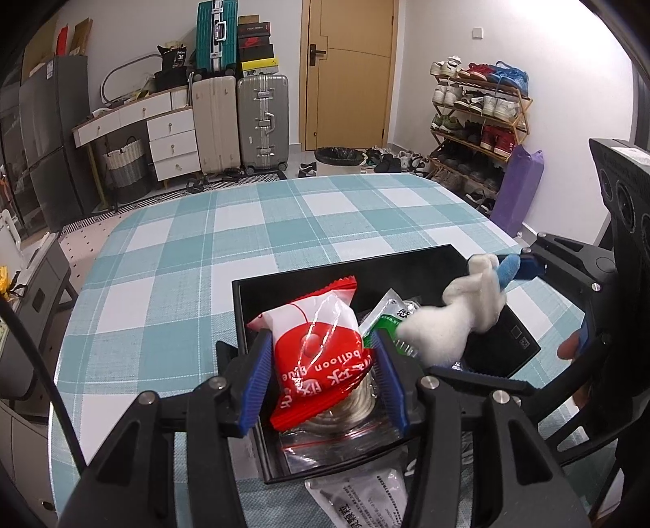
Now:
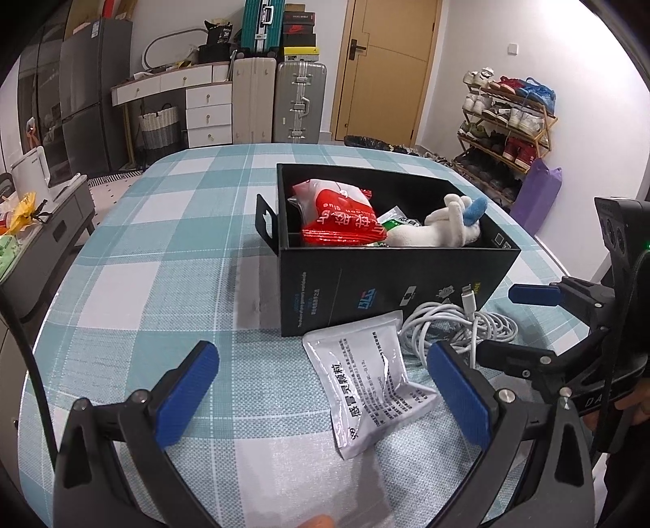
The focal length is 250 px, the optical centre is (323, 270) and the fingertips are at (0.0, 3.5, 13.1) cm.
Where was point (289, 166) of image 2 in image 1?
[246, 282]
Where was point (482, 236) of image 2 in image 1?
[503, 318]
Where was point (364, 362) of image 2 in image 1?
[371, 500]
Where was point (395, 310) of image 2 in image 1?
[398, 445]
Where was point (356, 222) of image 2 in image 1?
[332, 383]
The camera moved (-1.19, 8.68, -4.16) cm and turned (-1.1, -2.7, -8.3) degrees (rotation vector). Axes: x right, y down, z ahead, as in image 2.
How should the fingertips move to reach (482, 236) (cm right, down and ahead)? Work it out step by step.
Same point in image 1: (503, 318)
Lens distortion: too large to triangulate
Depth by eye ≈ 19.4 cm
Right of the camera ≈ 14.5 cm
Down from the camera ≈ -3.1 cm
Offset = (right, down, depth) − fingertips = (14.5, -3.1, 19.4) − (0.0, 3.5, 13.1) = (14.5, -6.6, 6.3) cm
Is that point where the fingertips would close? no
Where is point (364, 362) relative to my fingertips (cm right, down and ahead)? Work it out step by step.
Same point in image 1: (371, 500)
Lens distortion: too large to triangulate
Depth by eye ≈ 14.8 cm
Right of the camera ≈ 2.5 cm
Down from the camera ≈ 5.8 cm
Offset = (right, down, depth) − fingertips = (2.5, 5.8, 14.8) − (0.0, 3.5, 13.1) = (2.5, 2.3, 1.7) cm
Is that point where the fingertips would close? no
